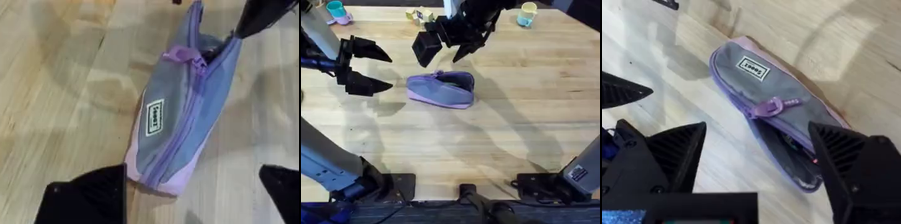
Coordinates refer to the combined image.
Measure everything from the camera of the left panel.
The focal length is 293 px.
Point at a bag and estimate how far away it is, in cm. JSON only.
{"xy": [183, 121], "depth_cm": 26.4}
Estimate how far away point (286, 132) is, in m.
0.402
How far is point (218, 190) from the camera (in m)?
0.337
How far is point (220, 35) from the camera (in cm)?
47.4
